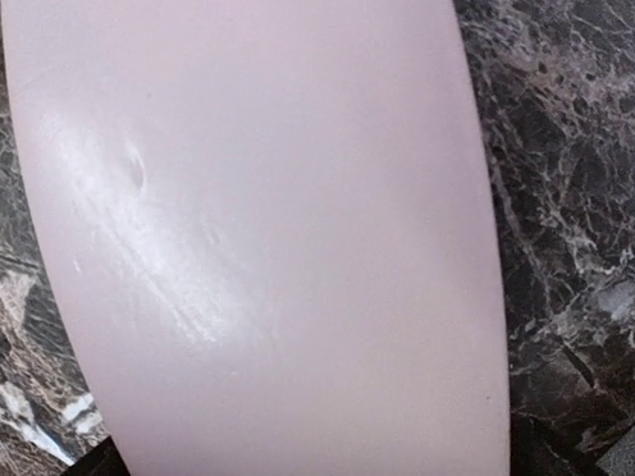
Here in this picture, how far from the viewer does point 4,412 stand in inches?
3.99

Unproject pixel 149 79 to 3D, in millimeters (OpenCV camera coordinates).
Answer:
(-23, -21, 54)

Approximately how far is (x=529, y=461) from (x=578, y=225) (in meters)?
0.053

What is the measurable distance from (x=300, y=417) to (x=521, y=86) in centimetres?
7.6

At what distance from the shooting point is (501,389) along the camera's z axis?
62 mm

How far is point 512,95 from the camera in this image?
0.266 ft

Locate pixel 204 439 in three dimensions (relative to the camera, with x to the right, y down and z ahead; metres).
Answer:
(-0.019, 0.033, 0.065)

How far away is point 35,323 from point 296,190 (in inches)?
3.30

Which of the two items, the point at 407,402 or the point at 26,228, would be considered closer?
the point at 407,402

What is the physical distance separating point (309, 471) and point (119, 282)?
43 mm

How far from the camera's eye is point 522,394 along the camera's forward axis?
0.094 m

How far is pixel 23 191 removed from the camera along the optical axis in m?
0.088

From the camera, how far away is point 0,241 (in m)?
0.091

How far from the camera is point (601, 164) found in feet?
0.272

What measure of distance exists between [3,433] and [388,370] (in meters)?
0.123

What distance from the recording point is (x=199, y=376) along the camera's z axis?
0.062 m

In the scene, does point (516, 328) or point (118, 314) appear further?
point (516, 328)

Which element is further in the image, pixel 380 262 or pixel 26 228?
pixel 26 228

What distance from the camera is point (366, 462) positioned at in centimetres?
6.5

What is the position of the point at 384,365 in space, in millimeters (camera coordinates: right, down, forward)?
(10, 18, 61)

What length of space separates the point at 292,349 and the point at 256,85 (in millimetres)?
36
